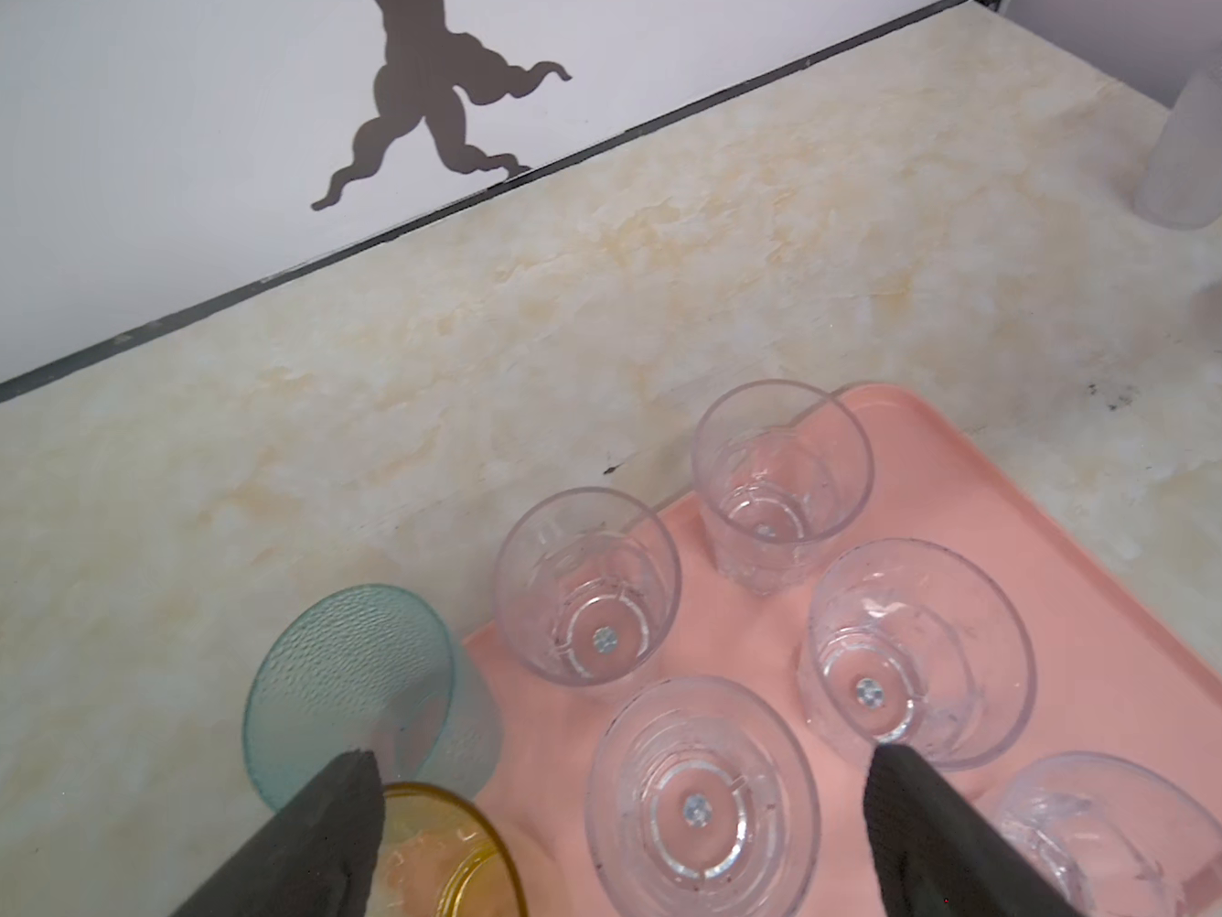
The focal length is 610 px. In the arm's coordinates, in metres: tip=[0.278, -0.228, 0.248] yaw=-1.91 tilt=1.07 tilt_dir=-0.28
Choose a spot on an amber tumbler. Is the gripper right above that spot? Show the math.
Amber tumbler: pixel (456, 884)
Going straight down, the gripper lands at: (667, 854)
Gap right in the picture ~ -0.099 m
Gap up in the picture ~ -0.011 m
Picture right, in the arm's axes = (cos(yaw), sin(yaw)) = (cos(-1.91), sin(-1.91)) = (-0.333, -0.943)
Picture up, in the arm's axes = (-sin(yaw), cos(yaw)) = (0.943, -0.333)
Move = gap right * picture right + gap up * picture up = -0.099 * (-0.333, -0.943) + (-0.011) * (0.943, -0.333) = (0.023, 0.097) m
New position = tip + move = (0.278, -0.228) + (0.023, 0.097) = (0.301, -0.131) m
Length of the move = sqrt(0.023**2 + 0.097**2) = 0.100 m
Lined up (within 0.02 m)? 0.100 >= 0.02, so no
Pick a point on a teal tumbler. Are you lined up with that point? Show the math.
Teal tumbler: pixel (365, 684)
Going straight down, the gripper lands at: (667, 854)
Gap right in the picture ~ -0.120 m
Gap up in the picture ~ 0.054 m
Picture right, in the arm's axes = (cos(yaw), sin(yaw)) = (cos(-1.91), sin(-1.91)) = (-0.333, -0.943)
Picture up, in the arm's axes = (-sin(yaw), cos(yaw)) = (0.943, -0.333)
Move = gap right * picture right + gap up * picture up = -0.120 * (-0.333, -0.943) + 0.054 * (0.943, -0.333) = (0.091, 0.095) m
New position = tip + move = (0.278, -0.228) + (0.091, 0.095) = (0.369, -0.133) m
Length of the move = sqrt(0.091**2 + 0.095**2) = 0.132 m
Lined up (within 0.02 m)? 0.132 >= 0.02, so no
